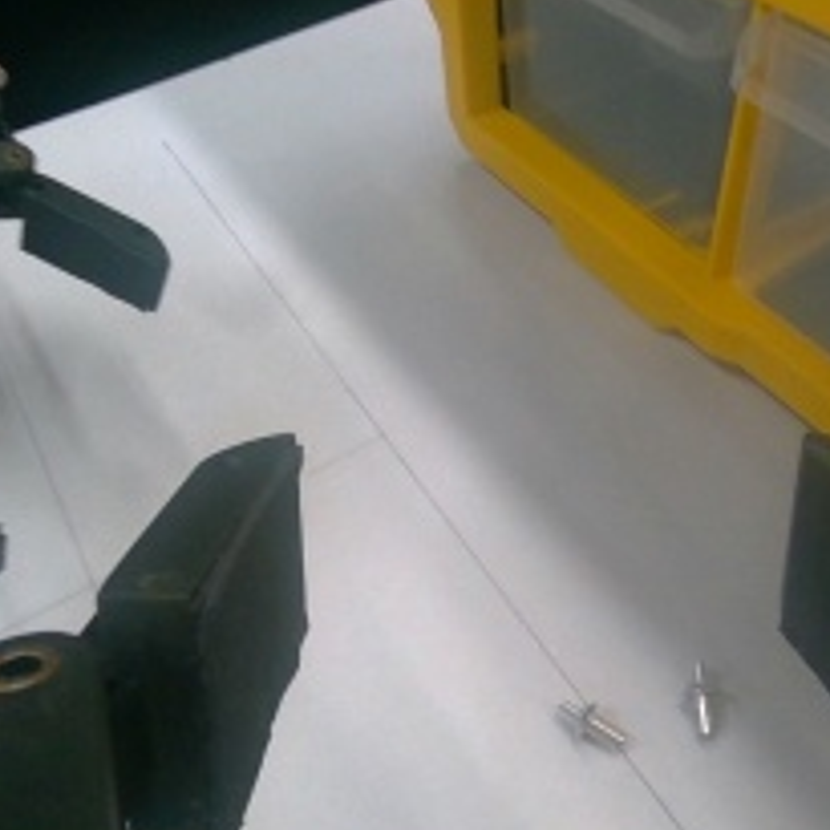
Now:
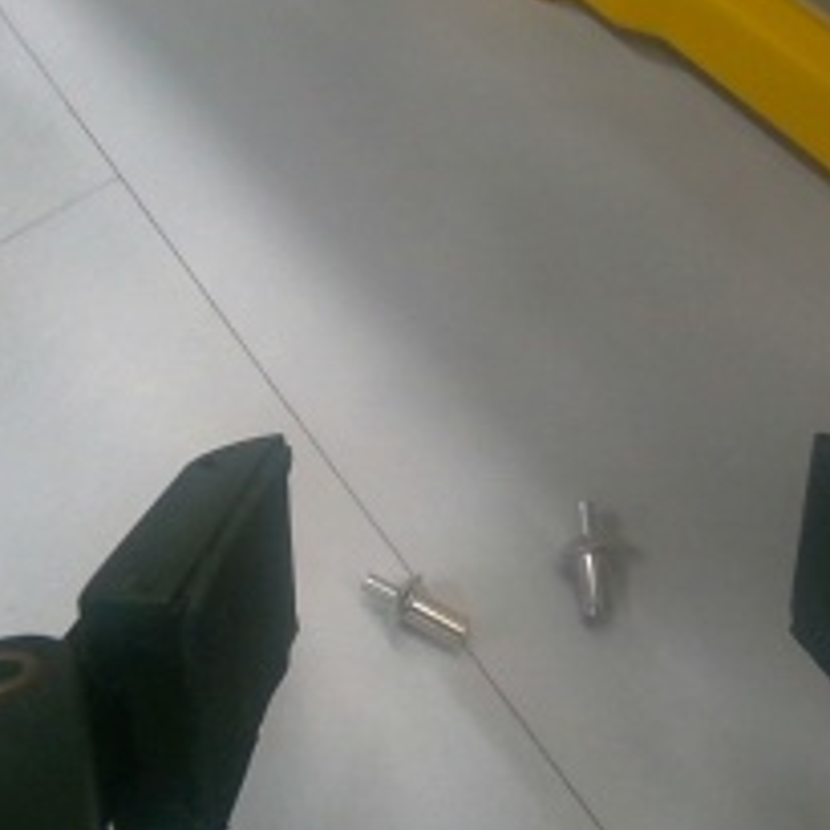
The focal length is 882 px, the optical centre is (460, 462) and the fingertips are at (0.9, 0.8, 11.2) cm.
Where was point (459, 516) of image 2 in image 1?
[616, 668]
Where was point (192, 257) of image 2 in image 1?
[433, 491]
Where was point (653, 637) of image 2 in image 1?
[745, 750]
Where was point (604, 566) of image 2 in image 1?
[712, 704]
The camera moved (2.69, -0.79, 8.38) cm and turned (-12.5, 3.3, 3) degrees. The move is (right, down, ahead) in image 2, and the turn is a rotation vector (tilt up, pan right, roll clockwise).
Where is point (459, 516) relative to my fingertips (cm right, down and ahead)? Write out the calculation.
Same point in image 1: (616, 668)
Lens distortion: small
With the camera's turn undone = (616, 668) rotated by (12.5, -3.3, -3) degrees = (566, 464)
Parallax in x = 566 - 459 = 107 px
Pixels from centre = 566 - 460 = 106 px
Depth = (focal length * move right - pixels from centre * move ahead) / parallax = (882 * 2.69 - 106 * 8.38) / 107 = (2372.58 - 888.28) / 107 = 1484.3 / 107 = 13.9 cm
Right of the camera = (x - centre x) * depth / focal length = (459 - 460) * 13.9 / 882 = 0.0 cm
Down from the camera = (y - centre y) * depth / focal length = (516 - 462) * 13.9 / 882 = 0.9 cm
Offset = (right, down, depth) - fingertips = (0.0, 0.9, 13.9) - (0.9, 0.8, 11.2) = (-0.9, 0.1, 2.7) cm
Would the fingertips close on that exact spot? no
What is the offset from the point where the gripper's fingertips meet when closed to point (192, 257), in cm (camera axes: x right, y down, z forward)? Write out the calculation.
Same point in image 1: (433, 491)
Lens distortion: small
With the camera's turn undone = (433, 491) rotated by (12.5, -3.3, -3) degrees = (377, 299)
Parallax in x = 377 - 192 = 185 px
Pixels from centre = 377 - 460 = -83 px
Depth = (focal length * move right - pixels from centre * move ahead) / parallax = (882 * 2.69 - (-83) * 8.38) / 185 = (2372.58 - (-695.54)) / 185 = 3068.12 / 185 = 16.6 cm
Right of the camera = (x - centre x) * depth / focal length = (192 - 460) * 16.6 / 882 = -5.0 cm
Down from the camera = (y - centre y) * depth / focal length = (257 - 462) * 16.6 / 882 = -3.9 cm
Offset = (right, down, depth) - fingertips = (-5.0, -3.9, 16.6) - (0.9, 0.8, 11.2) = (-5.9, -4.7, 5.4) cm
Would the fingertips close on that exact spot? no
